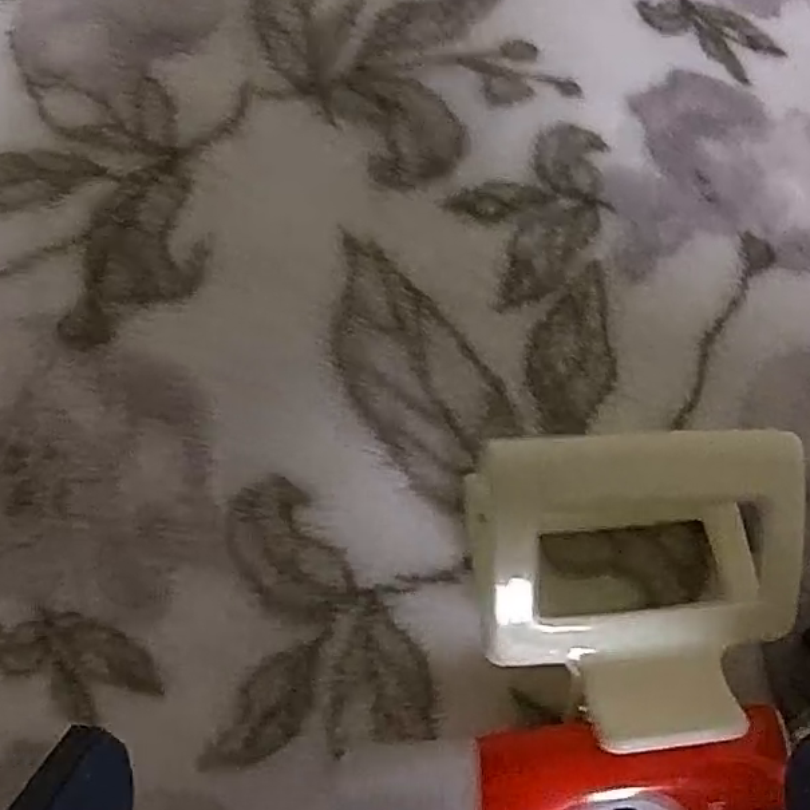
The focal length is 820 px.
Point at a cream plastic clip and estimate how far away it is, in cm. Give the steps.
Position in the image: (645, 664)
Endpoints: (633, 433), (646, 749)
Apparent size = sqrt((646 - 633)**2 + (749 - 433)**2) = 316 px
Actual size ~ 4.6 cm
Depth = focal length * actual size / apparent size = 820 * 4.6 / 316 = 11.9 cm
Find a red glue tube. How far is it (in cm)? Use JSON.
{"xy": [549, 786], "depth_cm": 11.9}
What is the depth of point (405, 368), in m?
0.148
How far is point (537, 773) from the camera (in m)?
0.120
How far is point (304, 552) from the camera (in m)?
0.142
